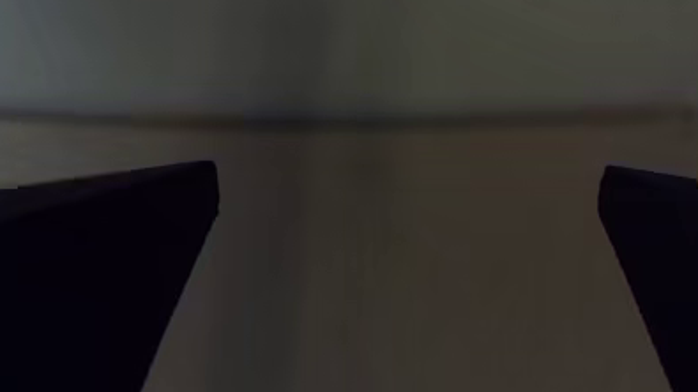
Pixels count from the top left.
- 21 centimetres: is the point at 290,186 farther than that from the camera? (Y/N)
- Y
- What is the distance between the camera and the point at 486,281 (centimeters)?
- Around 44.0 centimetres
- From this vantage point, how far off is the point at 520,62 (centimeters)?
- Around 48.8 centimetres
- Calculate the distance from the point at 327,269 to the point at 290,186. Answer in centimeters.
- Around 8.5 centimetres
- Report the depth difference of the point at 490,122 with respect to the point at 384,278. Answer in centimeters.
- Around 7.7 centimetres
